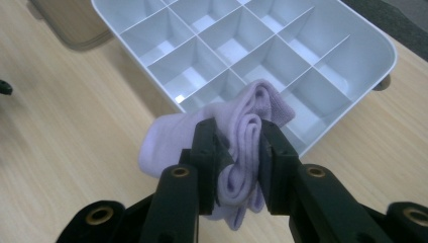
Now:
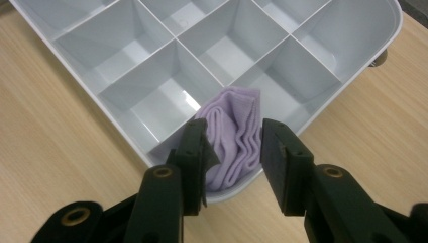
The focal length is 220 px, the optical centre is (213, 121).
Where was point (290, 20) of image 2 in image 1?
[310, 52]
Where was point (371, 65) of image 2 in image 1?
[377, 89]
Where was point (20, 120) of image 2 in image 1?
[106, 123]
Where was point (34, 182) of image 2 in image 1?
[116, 169]
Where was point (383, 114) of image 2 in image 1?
[387, 129]
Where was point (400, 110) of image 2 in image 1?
[402, 126]
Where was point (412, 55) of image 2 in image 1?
[412, 82]
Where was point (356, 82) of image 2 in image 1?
[365, 102]
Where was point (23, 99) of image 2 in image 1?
[108, 107]
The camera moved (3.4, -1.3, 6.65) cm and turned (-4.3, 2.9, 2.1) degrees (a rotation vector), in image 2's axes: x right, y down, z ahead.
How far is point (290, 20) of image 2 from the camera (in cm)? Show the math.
In image 1: (310, 52)
Lens distortion: small
Without the rotation = (310, 52) rotated by (4.3, -2.9, -2.1) degrees = (297, 32)
Disparity in y = 32 - 20 = 12 px
Pixels from centre = 32 - 121 = -89 px
Depth = (focal length · move down - pixels from centre · move ahead) / disparity = (220 · (-1.3) - (-89) · 6.65) / 12 = (-286 - (-591.85)) / 12 = 305.85 / 12 = 25.5 cm
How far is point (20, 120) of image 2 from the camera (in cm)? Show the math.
In image 1: (106, 123)
Lens distortion: small
Without the rotation = (106, 123) rotated by (4.3, -2.9, -2.1) degrees = (92, 111)
Disparity in x = 92 - 20 = 72 px
Pixels from centre = 92 - 213 = -121 px
Depth = (focal length · move right - pixels from centre · move ahead) / disparity = (220 · 3.4 - (-121) · 6.65) / 72 = (748 - (-804.65)) / 72 = 1552.65 / 72 = 21.6 cm
